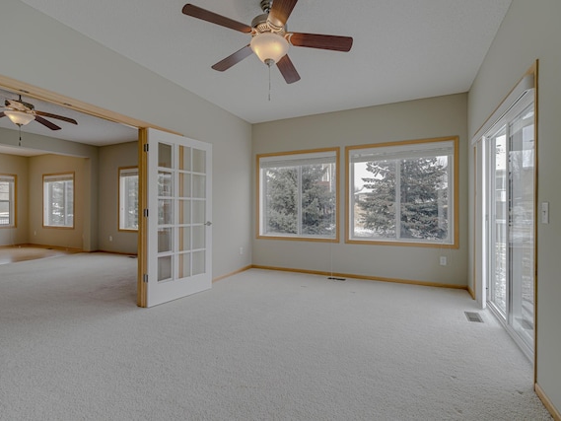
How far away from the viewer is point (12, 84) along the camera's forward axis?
2324mm

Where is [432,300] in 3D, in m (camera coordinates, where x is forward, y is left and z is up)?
(3.44, -1.91, -1.12)

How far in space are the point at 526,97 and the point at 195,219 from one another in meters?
3.75

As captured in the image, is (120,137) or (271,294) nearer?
(271,294)

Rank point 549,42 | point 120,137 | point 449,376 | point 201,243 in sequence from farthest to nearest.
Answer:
point 120,137 > point 201,243 > point 449,376 > point 549,42

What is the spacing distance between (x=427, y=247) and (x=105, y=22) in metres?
4.59

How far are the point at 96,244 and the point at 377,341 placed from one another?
776cm

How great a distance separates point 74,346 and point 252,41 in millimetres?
2862

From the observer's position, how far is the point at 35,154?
336 inches

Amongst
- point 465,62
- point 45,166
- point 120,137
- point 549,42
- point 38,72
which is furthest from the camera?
point 45,166

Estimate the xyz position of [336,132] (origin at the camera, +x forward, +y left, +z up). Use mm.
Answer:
(4710, -958, 1317)

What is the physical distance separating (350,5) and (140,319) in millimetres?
3509

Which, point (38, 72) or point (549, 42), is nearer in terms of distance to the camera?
point (549, 42)

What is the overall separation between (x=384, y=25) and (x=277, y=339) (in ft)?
9.69

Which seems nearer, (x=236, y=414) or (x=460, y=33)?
(x=236, y=414)

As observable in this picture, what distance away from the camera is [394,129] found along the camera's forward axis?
428 cm

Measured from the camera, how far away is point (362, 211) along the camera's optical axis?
15.0 ft

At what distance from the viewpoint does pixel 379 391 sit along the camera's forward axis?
1.73 m

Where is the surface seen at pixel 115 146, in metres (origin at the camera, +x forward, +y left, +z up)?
(7.50, 4.25, 1.67)

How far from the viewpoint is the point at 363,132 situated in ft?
14.8

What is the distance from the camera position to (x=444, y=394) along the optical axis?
1.69 metres

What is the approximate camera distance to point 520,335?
2.28 m

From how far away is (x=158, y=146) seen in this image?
347 centimetres
